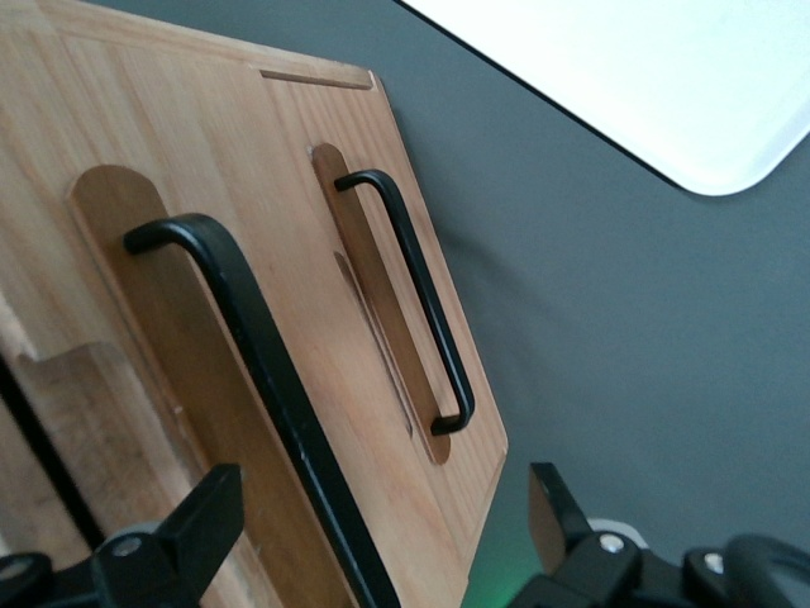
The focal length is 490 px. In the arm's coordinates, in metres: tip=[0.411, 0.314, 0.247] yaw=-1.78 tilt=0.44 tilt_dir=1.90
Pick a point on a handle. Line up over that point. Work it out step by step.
Handle: pixel (446, 424)
Where the gripper would land: (524, 263)
Gap right in the image ~ -0.022 m
Gap up in the image ~ -0.072 m
Image right, in the arm's axes = (cos(yaw), sin(yaw)) = (cos(-1.78), sin(-1.78)) = (-0.208, -0.978)
Image up, in the arm's axes = (-sin(yaw), cos(yaw)) = (0.978, -0.208)
Move = gap right * image right + gap up * image up = -0.022 * (-0.208, -0.978) + (-0.072) * (0.978, -0.208) = (-0.066, 0.036) m
Target = tip + move = (0.411, 0.314) + (-0.066, 0.036) = (0.345, 0.350) m
Length of the move = sqrt((-0.066)**2 + 0.036**2) = 0.075 m
Already lined up (within 0.02 m)? 0.075 >= 0.02, so no
